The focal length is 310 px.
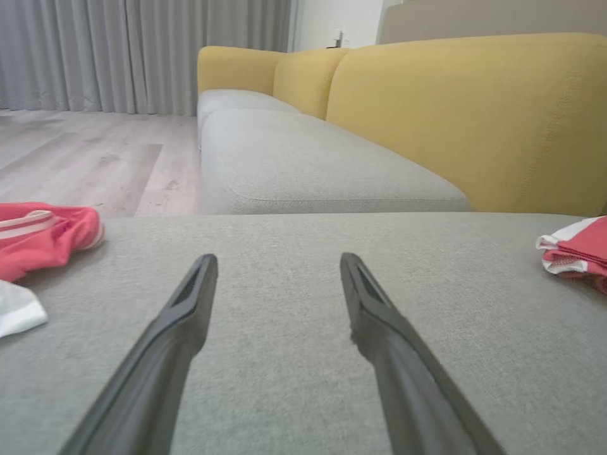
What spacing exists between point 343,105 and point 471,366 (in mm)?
1388

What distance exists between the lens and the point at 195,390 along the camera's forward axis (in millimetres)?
158

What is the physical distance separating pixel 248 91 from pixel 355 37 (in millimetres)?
841

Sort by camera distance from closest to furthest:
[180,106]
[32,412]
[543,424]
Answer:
[32,412] < [543,424] < [180,106]

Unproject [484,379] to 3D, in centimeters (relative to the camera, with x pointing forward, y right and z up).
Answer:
(19.0, 11.1, -9.3)

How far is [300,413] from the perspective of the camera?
0.510ft

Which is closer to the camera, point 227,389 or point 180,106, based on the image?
point 227,389

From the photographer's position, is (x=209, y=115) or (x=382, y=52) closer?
(x=382, y=52)

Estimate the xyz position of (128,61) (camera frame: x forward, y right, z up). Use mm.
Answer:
(2954, -1731, 1654)

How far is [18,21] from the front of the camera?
8.287 feet

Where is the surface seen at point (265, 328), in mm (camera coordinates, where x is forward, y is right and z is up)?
(203, -26, -68)

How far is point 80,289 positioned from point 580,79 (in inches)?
32.96

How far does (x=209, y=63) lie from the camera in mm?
2463

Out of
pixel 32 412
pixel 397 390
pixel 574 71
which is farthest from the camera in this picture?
pixel 574 71

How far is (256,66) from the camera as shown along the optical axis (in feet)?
8.330

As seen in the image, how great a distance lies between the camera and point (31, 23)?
100.93 inches

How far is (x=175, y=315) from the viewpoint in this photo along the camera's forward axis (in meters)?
0.073

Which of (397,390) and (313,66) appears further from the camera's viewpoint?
(313,66)

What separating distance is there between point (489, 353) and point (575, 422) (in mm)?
54

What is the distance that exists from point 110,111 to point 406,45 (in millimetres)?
3116

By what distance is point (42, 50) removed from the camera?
2.674 metres

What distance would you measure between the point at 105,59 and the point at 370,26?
2.598m

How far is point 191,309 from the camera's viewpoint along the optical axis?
0.245 feet
